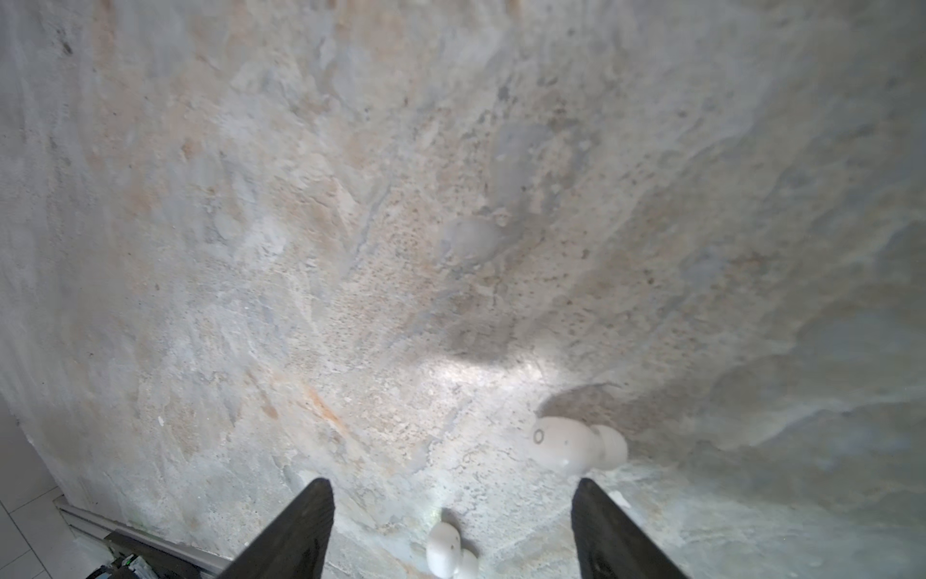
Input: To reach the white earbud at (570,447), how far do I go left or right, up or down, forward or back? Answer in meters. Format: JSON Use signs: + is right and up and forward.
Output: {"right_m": 0.039, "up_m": 0.009, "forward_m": 0.009}
